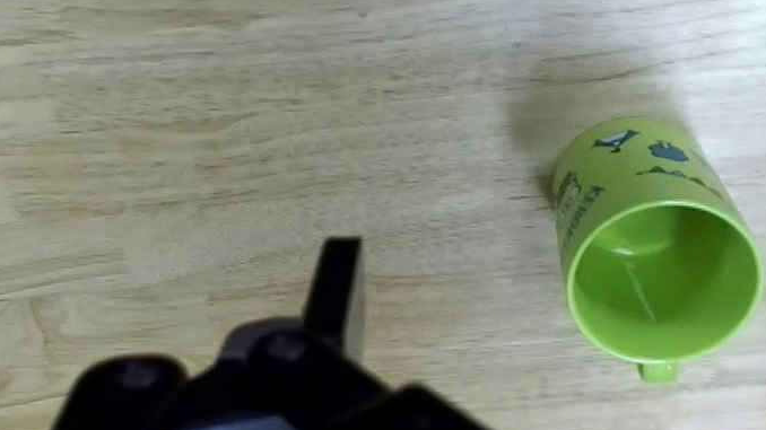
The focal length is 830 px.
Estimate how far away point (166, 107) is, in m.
0.439
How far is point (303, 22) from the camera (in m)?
0.415
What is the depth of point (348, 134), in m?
0.441
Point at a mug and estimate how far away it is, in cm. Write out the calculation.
Location: (661, 266)
Edges: (578, 134), (707, 352)
Size in pixels = sqrt((707 - 578)^2 + (352 - 134)^2) = 253 px
Physical size: about 12.2 cm
Depth = focal length * physical size / size in pixels = 830 * 12.2 / 253 = 40.0 cm
